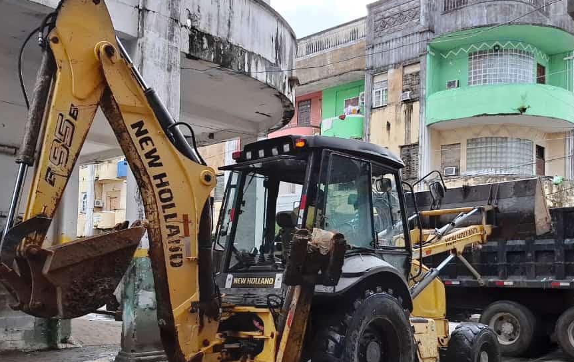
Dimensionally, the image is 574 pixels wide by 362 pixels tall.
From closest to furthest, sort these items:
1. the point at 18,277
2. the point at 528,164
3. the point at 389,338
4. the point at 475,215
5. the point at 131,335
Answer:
the point at 18,277 → the point at 389,338 → the point at 131,335 → the point at 475,215 → the point at 528,164

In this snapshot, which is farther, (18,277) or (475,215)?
(475,215)

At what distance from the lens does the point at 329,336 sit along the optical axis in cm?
576

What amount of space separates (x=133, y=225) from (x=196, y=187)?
0.62 m

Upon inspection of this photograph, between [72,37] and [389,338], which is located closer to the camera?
[72,37]

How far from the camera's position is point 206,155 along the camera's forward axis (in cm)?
3164

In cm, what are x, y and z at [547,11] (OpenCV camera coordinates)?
(886, -577, 2195)

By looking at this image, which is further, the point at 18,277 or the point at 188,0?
the point at 188,0

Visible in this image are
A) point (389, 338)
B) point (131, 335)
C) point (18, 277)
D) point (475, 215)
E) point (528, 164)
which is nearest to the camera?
point (18, 277)

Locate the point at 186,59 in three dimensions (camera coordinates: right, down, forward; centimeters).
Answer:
(-146, -177, 969)

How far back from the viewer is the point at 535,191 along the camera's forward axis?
1086cm

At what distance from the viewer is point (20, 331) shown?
413 inches

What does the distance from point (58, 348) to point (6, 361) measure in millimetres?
1359

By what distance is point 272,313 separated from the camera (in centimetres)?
584

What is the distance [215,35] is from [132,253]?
558 cm

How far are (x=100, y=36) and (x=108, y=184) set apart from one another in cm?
3160

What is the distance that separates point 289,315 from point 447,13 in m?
19.6

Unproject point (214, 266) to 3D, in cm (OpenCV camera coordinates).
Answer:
(-71, 84, 645)

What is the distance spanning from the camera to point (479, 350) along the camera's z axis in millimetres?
7352

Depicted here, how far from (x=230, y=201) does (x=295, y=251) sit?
181 centimetres

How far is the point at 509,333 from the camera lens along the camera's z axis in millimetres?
10981

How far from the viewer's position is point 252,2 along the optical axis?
34.1 ft

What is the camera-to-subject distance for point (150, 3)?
895cm
